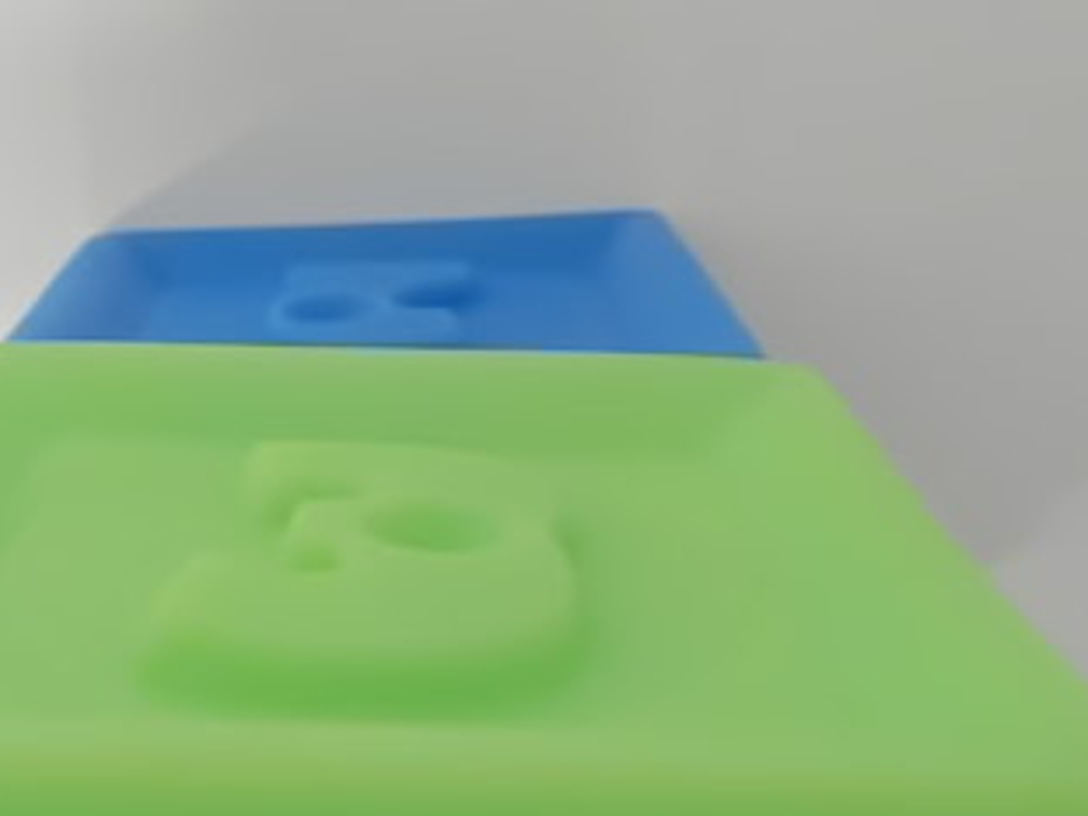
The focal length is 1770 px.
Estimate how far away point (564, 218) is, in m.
0.16
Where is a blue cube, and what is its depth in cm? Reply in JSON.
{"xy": [603, 278], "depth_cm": 15.2}
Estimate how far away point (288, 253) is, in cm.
15.8
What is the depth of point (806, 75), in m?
0.16
